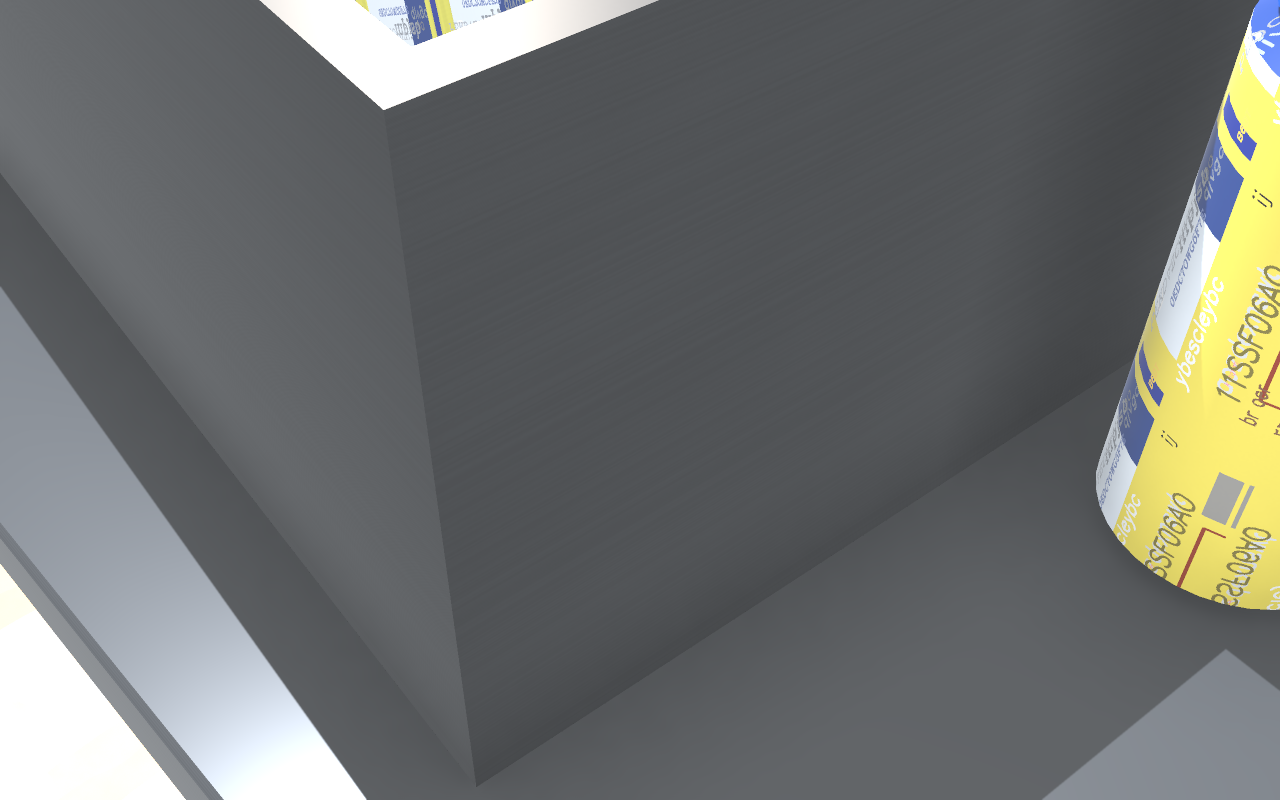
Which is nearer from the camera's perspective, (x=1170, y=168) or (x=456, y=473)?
(x=456, y=473)

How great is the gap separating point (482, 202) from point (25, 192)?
280 mm

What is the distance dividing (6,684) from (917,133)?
115.6 centimetres

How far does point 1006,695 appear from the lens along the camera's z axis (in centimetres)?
32.8

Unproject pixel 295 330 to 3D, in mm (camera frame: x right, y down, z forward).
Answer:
(-63, -13, 269)

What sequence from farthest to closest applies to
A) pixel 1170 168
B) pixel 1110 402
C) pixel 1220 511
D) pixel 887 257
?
pixel 1110 402
pixel 1170 168
pixel 1220 511
pixel 887 257

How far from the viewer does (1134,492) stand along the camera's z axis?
0.34m

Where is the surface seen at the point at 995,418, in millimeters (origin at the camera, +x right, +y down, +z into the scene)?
(89, 5, 370)

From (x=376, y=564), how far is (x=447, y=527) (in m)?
0.05

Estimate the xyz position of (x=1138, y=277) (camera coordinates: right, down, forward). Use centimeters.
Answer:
(12.7, -3.1, 37.5)

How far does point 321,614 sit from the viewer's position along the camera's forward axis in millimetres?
342

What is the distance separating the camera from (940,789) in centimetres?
31.2

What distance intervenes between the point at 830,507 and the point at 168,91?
16.9cm

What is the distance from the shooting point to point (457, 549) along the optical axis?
25.7 cm

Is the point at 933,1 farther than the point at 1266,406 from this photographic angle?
No

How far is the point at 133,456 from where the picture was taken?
0.38 meters

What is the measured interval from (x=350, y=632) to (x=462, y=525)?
9.8cm

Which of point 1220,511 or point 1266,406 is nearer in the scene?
point 1266,406

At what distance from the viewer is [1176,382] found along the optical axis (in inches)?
12.41

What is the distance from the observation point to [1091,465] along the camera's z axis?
377 millimetres

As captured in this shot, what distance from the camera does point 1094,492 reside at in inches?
14.60

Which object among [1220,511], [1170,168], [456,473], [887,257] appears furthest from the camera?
[1170,168]

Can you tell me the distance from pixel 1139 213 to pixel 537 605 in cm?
17.7
